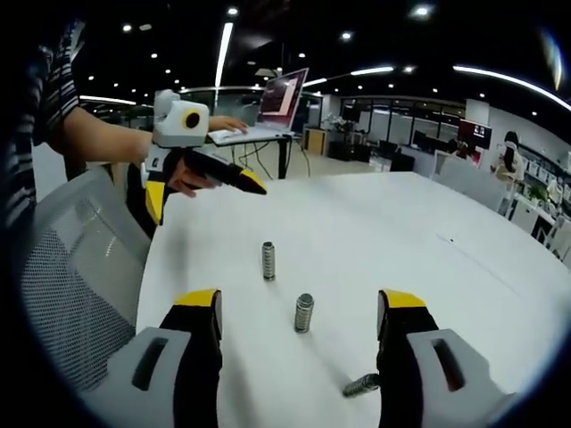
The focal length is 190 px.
**Question:** Please report the distance between the lens and the upright springs located at (x=303, y=314).
**Answer:** 15.8 centimeters.

**Question:** depth of the laptop located at (x=281, y=99)
**Answer:** 63.4 centimeters.

**Question:** Q: distance between the upright springs located at (x=303, y=314) and the laptop located at (x=281, y=99)?
**Answer:** 71.3 centimeters.

**Question:** Checking: how far is the point at (x=302, y=194) from my camera right now?
**Answer:** 52.3 centimeters.

